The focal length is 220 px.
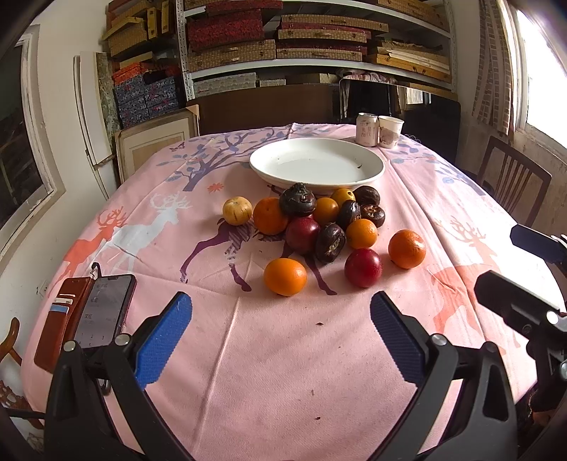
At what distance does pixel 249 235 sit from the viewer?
28.1 cm

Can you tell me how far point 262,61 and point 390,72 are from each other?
0.82m

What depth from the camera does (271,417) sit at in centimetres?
11.4

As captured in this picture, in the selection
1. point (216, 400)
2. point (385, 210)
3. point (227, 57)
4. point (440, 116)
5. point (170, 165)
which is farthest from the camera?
point (440, 116)

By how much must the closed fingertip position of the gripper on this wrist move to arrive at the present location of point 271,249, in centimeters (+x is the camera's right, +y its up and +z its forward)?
(-1.1, 1.6, 12.7)

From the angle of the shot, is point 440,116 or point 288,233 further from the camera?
point 440,116

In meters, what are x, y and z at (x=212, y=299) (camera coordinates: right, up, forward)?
(-0.068, -0.066, 0.205)

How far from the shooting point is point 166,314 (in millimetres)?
84

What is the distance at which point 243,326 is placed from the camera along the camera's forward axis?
7.09 inches

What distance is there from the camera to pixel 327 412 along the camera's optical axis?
0.372ft

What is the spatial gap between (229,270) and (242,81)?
130.3 centimetres

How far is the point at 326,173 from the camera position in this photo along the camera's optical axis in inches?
15.46

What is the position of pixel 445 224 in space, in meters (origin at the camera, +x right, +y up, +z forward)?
(0.253, 0.014, 0.266)

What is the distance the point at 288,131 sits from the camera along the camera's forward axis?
64.0cm

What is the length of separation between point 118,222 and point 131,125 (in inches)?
54.54

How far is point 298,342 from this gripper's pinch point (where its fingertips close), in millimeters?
65

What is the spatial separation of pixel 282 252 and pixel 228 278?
0.07 metres

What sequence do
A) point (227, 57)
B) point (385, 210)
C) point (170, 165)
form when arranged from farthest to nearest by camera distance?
point (227, 57), point (170, 165), point (385, 210)

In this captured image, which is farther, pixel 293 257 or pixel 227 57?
pixel 227 57

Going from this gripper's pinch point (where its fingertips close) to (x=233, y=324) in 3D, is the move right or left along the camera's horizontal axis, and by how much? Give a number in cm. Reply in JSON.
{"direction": "left", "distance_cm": 4.2}

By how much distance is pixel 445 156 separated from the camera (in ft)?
3.87

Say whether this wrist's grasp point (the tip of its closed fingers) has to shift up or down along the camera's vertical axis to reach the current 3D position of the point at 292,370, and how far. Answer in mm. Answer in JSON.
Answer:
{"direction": "down", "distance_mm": 70}

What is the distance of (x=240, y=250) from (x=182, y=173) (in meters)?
0.32

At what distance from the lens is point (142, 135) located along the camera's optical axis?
1.11 metres

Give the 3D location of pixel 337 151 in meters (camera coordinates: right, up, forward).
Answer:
(0.131, 0.190, 0.468)

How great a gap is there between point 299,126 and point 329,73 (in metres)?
0.83

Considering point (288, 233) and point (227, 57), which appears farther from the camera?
point (227, 57)
